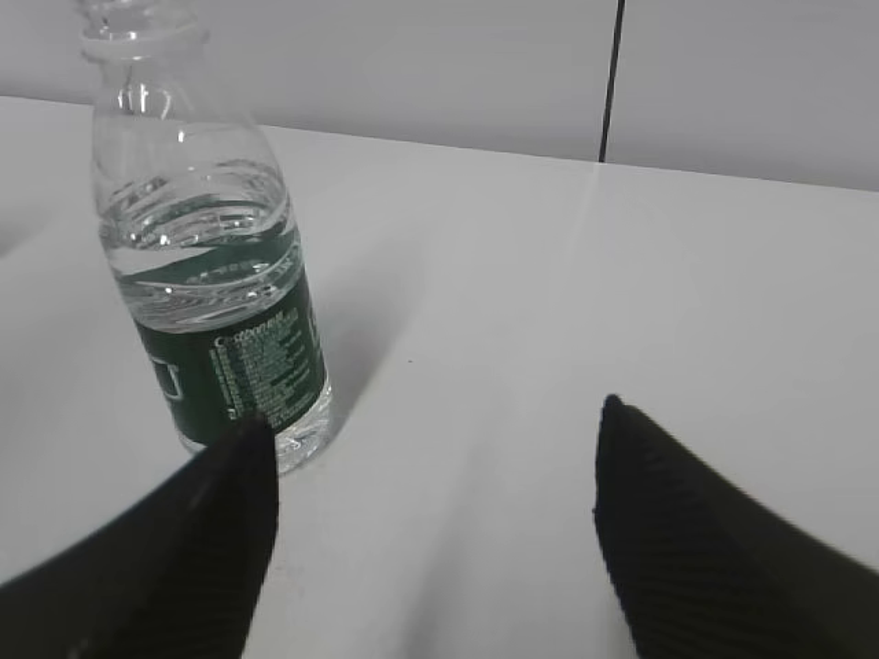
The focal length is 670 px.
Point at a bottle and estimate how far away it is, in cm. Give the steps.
Pixel: (219, 275)
Endpoints: (105, 256), (293, 209)
Size in the image = √((293 - 105)² + (256 - 209)²) = 194 px
Physical size ≈ 5.7 cm
Depth = focal length × physical size / size in the image = 670 × 5.7 / 194 = 19.7 cm
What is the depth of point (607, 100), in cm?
46.8
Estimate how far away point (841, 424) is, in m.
0.272
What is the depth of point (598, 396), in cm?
29.0
